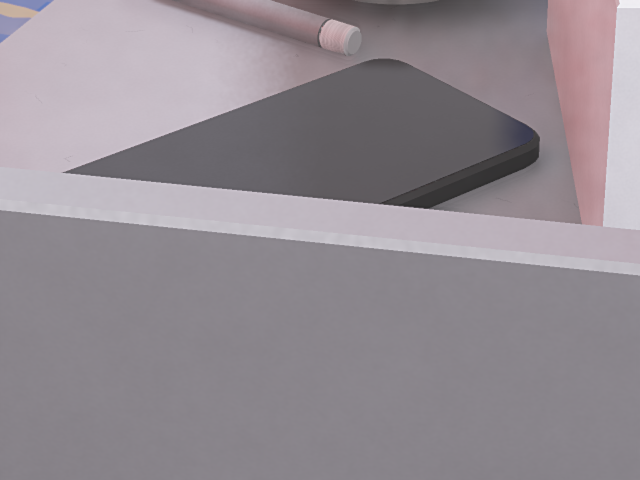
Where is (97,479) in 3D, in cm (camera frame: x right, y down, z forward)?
(-3.2, 3.4, 35.7)

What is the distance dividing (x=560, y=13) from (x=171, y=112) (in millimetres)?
127

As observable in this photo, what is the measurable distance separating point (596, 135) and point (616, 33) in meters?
0.050

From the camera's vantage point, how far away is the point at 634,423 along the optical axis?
327mm

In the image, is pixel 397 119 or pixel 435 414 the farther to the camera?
pixel 397 119

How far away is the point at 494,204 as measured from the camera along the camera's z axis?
29.20 inches

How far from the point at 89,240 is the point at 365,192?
16.14 inches

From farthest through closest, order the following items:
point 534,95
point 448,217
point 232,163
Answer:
point 534,95 > point 232,163 > point 448,217

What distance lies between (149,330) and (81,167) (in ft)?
1.362

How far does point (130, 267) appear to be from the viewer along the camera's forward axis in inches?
12.82

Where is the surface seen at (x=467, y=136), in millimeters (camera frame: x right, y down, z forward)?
(45, -31, 761)

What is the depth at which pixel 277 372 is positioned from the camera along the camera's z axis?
1.096 feet

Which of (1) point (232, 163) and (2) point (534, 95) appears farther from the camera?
(2) point (534, 95)

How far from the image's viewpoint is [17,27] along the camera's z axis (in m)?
2.840

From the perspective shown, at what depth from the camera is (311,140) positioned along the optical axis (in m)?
0.759

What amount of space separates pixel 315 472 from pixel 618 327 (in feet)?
0.175

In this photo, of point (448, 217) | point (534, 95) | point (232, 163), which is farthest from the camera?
point (534, 95)

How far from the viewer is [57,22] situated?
2.792ft

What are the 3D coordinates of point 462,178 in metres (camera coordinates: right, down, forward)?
(0.042, -0.018, 0.742)

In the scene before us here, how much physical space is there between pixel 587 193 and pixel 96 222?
0.408m

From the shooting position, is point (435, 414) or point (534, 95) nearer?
point (435, 414)

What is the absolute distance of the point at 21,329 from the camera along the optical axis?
338 millimetres

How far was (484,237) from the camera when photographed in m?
0.314
